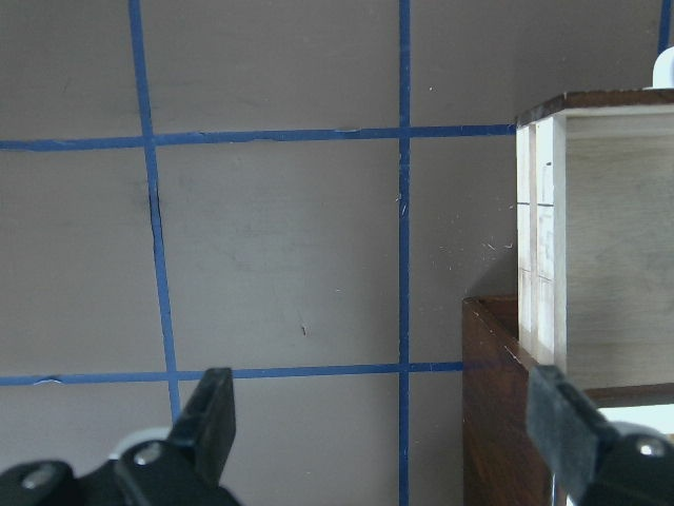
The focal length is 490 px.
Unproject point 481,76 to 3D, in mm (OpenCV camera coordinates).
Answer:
(126, -161, 454)

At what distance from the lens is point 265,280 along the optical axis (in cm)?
48.7

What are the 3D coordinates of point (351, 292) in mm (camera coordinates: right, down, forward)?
(6, 41, 491)

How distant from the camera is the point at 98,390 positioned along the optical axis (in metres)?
0.506

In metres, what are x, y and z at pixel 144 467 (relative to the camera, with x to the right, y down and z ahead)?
(-0.039, 0.042, 0.094)

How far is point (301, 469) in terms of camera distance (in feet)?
1.737

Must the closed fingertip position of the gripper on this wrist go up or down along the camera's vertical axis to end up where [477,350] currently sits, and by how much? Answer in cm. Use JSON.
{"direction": "down", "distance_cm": 5.1}

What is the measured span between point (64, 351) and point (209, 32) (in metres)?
0.343

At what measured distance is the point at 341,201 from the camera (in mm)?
473

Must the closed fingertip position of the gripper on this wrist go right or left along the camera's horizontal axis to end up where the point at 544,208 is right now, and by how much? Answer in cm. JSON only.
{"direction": "right", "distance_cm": 11.8}

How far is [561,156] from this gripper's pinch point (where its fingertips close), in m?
0.216

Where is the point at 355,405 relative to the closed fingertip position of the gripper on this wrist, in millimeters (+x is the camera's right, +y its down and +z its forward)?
(-1, 122, 357)

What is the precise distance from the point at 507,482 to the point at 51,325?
17.61 inches

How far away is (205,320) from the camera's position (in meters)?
0.494

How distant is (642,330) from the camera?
368 millimetres

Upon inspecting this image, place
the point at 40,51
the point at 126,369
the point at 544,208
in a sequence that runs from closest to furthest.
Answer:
the point at 544,208 → the point at 40,51 → the point at 126,369

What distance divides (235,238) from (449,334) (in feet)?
0.771

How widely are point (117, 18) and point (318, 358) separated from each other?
368 mm

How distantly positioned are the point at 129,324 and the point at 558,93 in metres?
0.471

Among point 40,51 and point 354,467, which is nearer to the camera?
point 40,51

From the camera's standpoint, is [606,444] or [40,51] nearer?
[606,444]

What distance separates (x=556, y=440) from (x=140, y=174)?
43.6cm

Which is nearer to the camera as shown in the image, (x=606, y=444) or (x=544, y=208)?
(x=606, y=444)

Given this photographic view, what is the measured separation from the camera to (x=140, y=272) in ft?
1.582

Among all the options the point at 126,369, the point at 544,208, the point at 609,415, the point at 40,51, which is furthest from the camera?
the point at 126,369

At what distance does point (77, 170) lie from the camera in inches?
18.15

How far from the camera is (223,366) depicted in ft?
1.697
